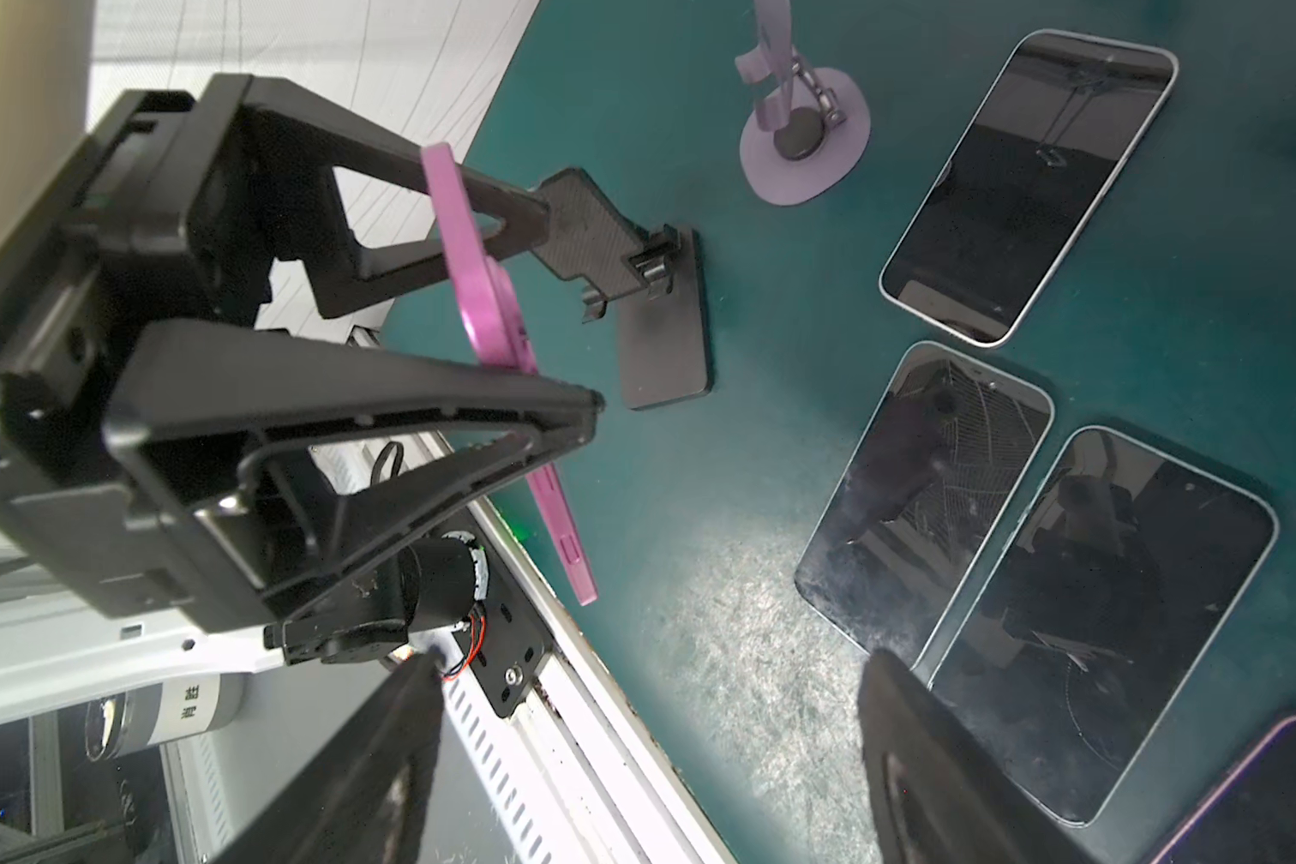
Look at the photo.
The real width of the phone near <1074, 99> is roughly 7.3 centimeters.
